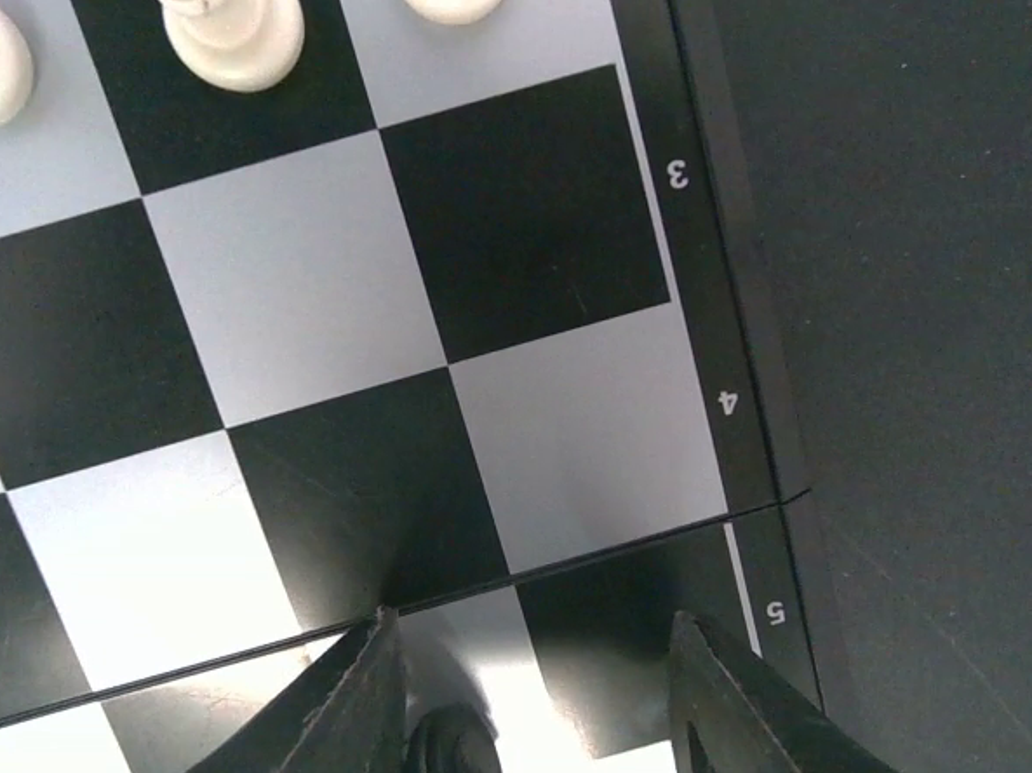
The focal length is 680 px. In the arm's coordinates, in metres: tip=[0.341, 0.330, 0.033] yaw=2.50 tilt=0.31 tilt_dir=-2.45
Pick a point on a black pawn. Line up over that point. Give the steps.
Black pawn: pixel (453, 772)
Going straight down, the gripper lands at: (534, 638)
Offset right in the image ≈ -0.012 m
Offset up in the image ≈ -0.014 m
Image right, in the arm's axes = (cos(yaw), sin(yaw)) = (cos(2.50), sin(2.50)) = (-0.801, 0.598)
Image up, in the arm's axes = (-sin(yaw), cos(yaw)) = (-0.598, -0.801)
Move = offset right × image right + offset up × image up = -0.012 × (-0.801, 0.598) + (-0.014) × (-0.598, -0.801) = (0.018, 0.004) m
New position = tip + move = (0.341, 0.330) + (0.018, 0.004) = (0.359, 0.334) m
Length of the move = √(0.018² + 0.004²) = 0.018 m
Lined up before the move (within 0.02 m)? 0.018 < 0.02, so yes
